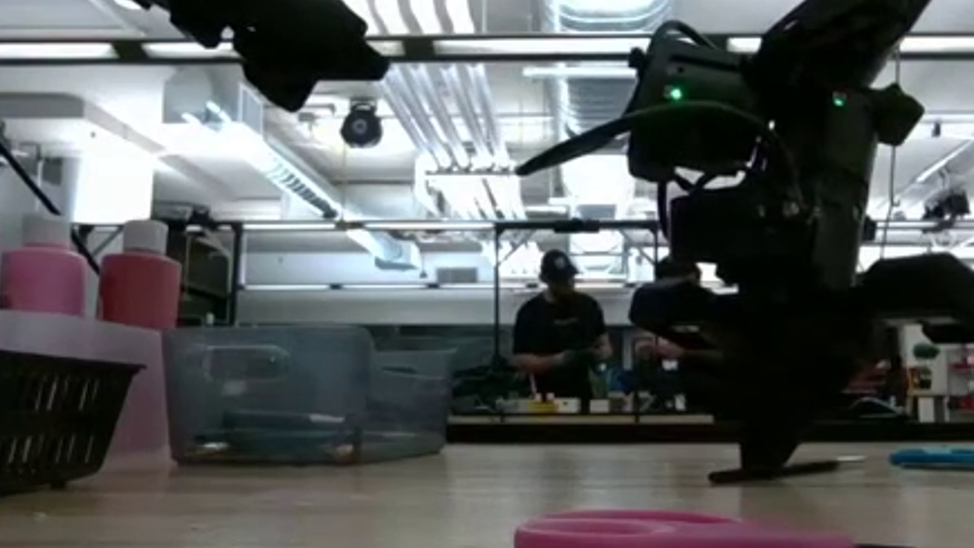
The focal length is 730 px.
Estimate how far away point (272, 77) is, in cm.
39.8
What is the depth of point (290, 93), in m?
0.453
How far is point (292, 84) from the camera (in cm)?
45.4
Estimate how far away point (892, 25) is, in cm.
38.1
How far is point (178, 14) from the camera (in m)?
0.367
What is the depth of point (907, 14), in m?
0.381
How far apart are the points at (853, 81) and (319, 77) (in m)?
0.291
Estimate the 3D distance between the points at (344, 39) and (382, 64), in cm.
3.7
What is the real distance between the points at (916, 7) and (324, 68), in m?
0.310
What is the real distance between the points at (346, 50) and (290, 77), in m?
0.040
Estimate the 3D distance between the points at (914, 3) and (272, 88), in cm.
35.7
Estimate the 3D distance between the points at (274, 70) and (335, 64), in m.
0.037
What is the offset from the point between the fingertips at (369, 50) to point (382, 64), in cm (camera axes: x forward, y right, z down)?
1.7, 0.2, 0.1
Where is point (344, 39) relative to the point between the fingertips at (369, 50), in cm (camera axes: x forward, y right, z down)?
-1.9, -0.6, 0.2
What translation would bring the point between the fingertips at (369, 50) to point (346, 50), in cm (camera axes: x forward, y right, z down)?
2.0, -1.7, -0.8
